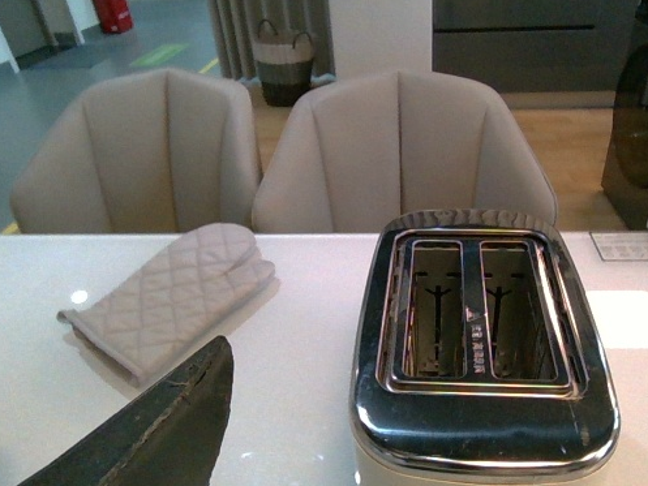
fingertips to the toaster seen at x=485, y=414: 7.6 inches
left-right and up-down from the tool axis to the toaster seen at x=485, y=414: right by 1.4 inches, then down by 5.8 inches
